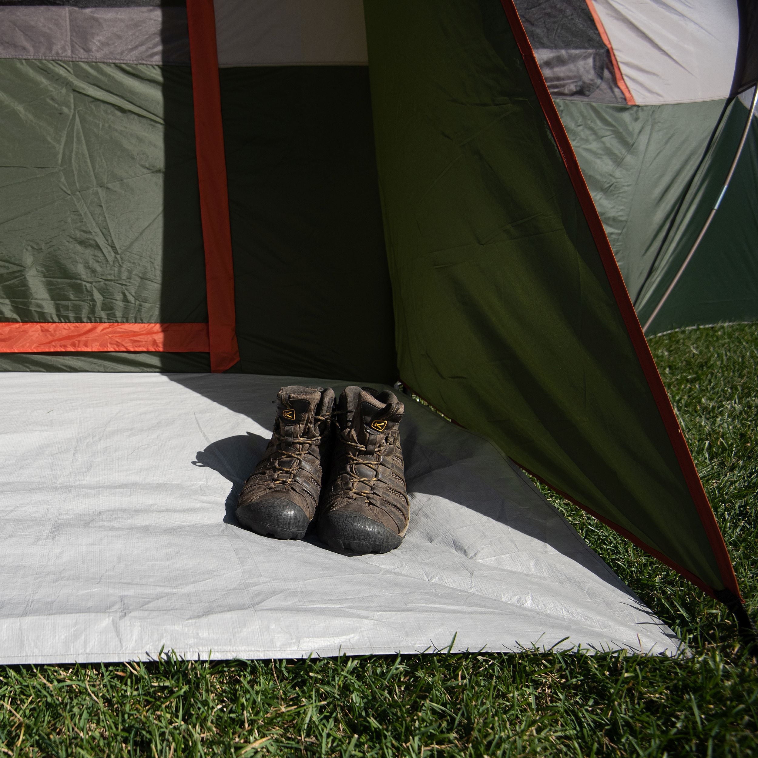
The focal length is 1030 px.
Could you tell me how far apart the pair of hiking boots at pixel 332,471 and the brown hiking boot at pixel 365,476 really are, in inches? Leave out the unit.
2.8
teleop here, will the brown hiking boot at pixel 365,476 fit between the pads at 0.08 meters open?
no
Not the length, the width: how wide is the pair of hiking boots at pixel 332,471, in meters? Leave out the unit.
0.231
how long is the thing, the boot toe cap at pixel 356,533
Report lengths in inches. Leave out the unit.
4.3
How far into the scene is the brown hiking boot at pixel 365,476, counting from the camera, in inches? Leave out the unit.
55.5
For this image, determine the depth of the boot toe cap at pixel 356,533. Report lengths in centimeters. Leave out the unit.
134.3
